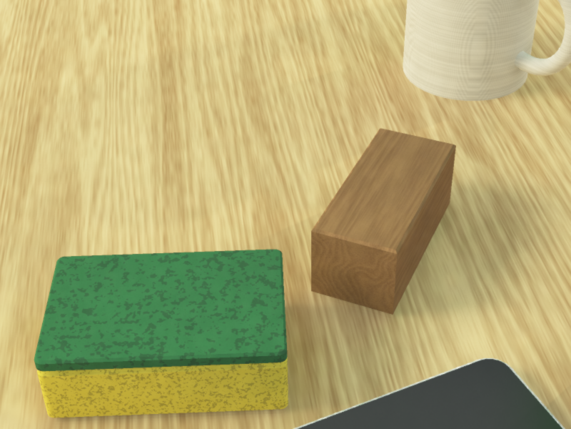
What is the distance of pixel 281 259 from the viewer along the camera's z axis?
419 mm

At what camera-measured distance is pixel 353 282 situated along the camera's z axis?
43.6 centimetres

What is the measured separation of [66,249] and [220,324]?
127mm

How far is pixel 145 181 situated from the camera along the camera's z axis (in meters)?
0.525

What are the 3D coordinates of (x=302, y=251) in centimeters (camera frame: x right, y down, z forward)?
(0.9, 1.8, 47.6)

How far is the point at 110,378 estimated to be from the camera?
1.246ft

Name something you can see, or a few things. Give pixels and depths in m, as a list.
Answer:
- block (382, 220): 0.433 m

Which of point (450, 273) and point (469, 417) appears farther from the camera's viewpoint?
point (450, 273)

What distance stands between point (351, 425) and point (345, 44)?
0.330 m

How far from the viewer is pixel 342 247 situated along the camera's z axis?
427 mm

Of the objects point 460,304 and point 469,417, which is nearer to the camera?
point 469,417

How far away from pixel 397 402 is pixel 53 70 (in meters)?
0.348

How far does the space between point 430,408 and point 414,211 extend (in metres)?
0.094

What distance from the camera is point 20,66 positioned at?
0.627m

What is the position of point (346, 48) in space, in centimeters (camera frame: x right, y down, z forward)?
(4.0, -11.0, 64.0)

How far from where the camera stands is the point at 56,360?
374 mm

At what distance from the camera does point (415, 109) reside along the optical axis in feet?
1.898

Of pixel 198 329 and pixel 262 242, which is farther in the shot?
pixel 262 242
